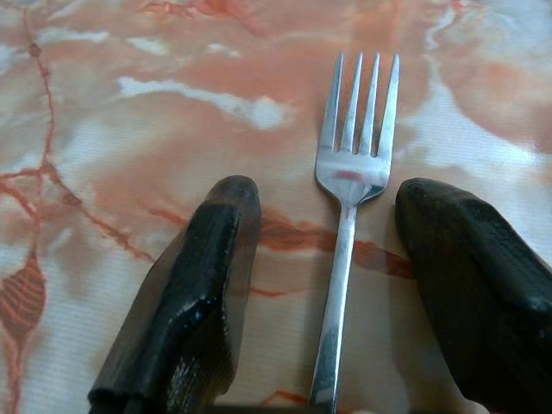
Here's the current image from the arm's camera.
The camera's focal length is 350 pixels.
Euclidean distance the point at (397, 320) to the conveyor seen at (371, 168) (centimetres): not in frame
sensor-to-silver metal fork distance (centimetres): 10
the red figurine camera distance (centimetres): not in view
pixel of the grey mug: can't see any grey mug
